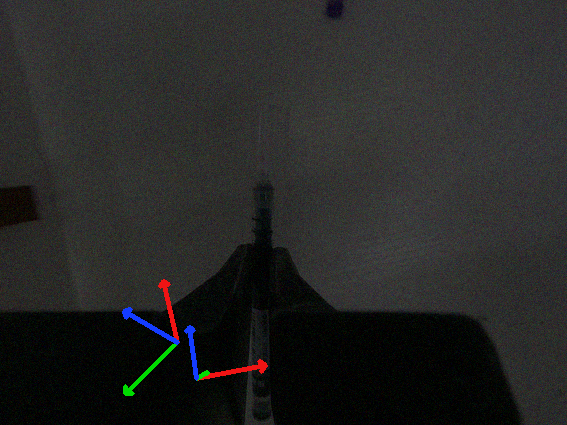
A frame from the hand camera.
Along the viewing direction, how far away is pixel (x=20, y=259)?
Roughly 7.7 inches from the viewpoint.
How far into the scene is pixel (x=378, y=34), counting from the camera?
7.3 inches from the camera.
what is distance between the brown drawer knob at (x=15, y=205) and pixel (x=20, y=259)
Looks like 1.3 inches.
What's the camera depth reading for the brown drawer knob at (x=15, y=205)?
Close to 7.3 inches.
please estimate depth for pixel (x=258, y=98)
Around 7.7 inches.
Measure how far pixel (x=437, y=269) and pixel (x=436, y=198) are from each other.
The distance is about 1.7 inches.
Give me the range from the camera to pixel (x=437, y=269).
Roughly 8.0 inches from the viewpoint.
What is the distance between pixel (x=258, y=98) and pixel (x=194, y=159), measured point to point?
Roughly 2.0 inches.
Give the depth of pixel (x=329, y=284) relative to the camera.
About 8.2 inches.
